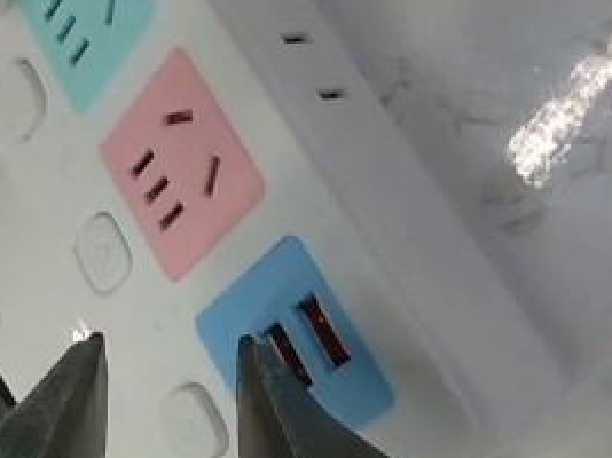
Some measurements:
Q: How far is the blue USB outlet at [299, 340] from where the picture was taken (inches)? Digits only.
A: 6.3
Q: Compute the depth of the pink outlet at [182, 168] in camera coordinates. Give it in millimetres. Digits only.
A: 169
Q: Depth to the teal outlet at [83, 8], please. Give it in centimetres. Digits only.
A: 17.8
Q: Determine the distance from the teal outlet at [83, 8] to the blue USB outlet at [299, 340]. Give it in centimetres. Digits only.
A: 8.0
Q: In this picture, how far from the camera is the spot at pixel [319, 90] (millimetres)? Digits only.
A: 162
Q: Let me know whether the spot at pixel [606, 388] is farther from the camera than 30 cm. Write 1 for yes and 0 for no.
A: 0
